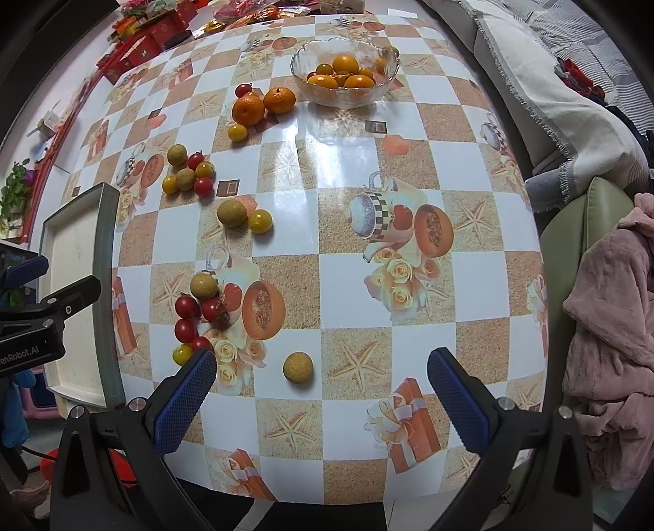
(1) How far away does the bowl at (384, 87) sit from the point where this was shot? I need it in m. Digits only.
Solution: 0.206
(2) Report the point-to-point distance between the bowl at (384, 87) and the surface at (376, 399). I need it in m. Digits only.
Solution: 0.315
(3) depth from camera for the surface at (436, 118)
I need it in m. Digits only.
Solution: 0.237
